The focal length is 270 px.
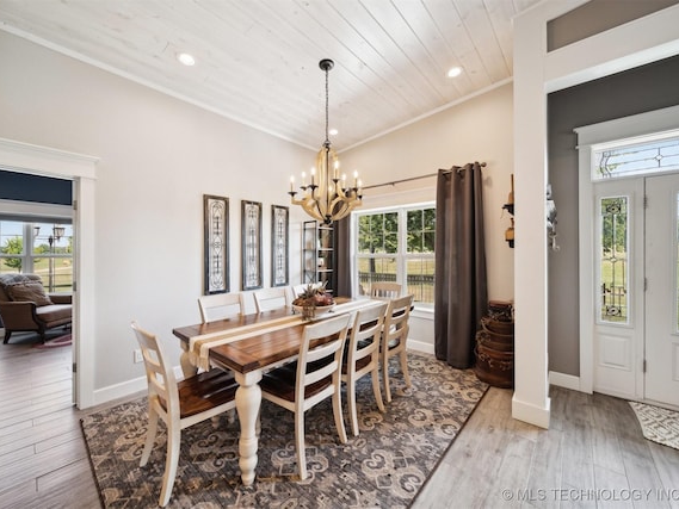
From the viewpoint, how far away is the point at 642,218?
2.40 metres

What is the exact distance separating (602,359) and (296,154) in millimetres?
4321

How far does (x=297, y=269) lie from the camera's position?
13.9ft

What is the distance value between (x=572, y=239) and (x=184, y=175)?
4036 millimetres

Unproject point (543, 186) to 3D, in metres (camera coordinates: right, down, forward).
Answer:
(1.54, -0.51, 2.09)

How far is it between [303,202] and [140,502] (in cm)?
220

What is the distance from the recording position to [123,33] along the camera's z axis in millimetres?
2146

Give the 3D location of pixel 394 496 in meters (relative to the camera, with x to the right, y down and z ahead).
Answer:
(0.30, 1.33, 1.51)

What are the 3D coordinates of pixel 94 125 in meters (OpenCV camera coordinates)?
(-2.21, -1.16, 2.46)

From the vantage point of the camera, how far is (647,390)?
239cm

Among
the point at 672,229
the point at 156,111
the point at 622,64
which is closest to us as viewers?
the point at 622,64

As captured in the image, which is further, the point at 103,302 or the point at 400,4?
the point at 103,302

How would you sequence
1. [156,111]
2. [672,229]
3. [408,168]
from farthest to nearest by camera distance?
[408,168] → [156,111] → [672,229]

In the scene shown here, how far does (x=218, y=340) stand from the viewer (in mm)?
1897

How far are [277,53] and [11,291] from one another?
519 centimetres

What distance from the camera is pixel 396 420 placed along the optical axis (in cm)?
220

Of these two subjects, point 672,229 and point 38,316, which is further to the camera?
point 38,316

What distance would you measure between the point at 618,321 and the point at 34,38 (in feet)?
18.1

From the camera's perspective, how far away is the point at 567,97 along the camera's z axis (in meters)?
2.69

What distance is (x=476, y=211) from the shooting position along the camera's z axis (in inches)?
123

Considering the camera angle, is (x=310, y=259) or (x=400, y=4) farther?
(x=310, y=259)

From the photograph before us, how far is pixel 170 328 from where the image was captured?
2910 millimetres

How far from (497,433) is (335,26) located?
3313 mm
